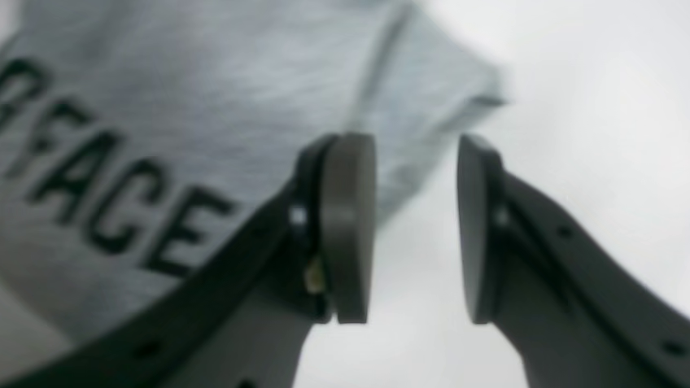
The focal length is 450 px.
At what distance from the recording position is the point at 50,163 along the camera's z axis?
256 mm

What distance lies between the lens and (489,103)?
0.768 feet

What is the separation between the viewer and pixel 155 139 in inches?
9.92

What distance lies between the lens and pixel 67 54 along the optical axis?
0.27 metres

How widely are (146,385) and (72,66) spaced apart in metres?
0.27

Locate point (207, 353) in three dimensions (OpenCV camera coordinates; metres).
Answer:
(-0.018, 0.021, 0.062)

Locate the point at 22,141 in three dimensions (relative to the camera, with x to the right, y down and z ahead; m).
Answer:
(-0.167, -0.028, 0.260)

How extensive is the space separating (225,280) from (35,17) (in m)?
0.28

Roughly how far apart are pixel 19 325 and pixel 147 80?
0.458 feet

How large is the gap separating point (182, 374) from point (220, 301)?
0.01 metres

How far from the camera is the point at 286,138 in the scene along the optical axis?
238 millimetres

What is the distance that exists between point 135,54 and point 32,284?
0.13m

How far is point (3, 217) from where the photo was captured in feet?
0.82

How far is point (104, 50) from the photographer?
268 millimetres

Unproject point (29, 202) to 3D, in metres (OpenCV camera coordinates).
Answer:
(-0.158, 0.004, 0.252)

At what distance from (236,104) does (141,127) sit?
52 millimetres

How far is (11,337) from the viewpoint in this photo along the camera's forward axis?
248 mm

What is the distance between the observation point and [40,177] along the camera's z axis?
0.26 metres
